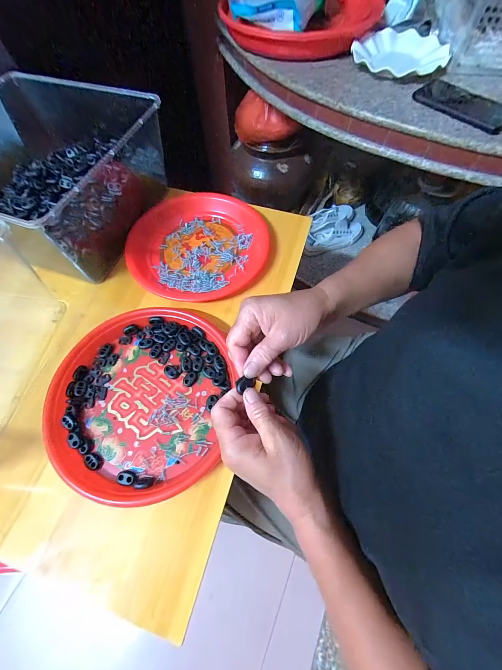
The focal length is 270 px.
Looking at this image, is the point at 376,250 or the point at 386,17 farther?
the point at 386,17

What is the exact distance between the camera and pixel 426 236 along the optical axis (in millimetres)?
306

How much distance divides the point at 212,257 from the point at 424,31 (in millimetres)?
689

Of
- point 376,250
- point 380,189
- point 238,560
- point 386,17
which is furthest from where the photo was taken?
point 380,189

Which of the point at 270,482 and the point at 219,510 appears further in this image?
the point at 219,510

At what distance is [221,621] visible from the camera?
700mm

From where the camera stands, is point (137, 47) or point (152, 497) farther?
point (137, 47)

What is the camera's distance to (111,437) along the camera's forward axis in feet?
1.117

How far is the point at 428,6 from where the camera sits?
2.013 feet

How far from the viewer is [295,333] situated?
0.256 m

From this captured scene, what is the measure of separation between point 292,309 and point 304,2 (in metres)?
0.638

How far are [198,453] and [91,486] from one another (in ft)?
0.388

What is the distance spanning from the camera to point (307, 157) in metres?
0.890

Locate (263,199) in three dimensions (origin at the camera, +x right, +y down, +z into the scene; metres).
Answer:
(0.047, -0.498, 1.013)

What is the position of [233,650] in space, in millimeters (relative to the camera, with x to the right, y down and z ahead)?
(-43, 760, 662)

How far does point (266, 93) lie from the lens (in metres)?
0.620

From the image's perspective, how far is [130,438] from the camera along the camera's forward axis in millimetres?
340

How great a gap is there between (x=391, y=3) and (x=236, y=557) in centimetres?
143.2

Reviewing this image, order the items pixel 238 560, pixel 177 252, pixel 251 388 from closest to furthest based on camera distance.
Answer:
pixel 251 388, pixel 177 252, pixel 238 560

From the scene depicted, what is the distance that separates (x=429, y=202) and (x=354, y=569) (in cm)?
89.6

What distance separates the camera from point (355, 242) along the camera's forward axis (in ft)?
3.346

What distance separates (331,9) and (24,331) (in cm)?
90.2

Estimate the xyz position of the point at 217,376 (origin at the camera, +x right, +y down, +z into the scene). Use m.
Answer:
(-0.044, 0.055, 0.361)
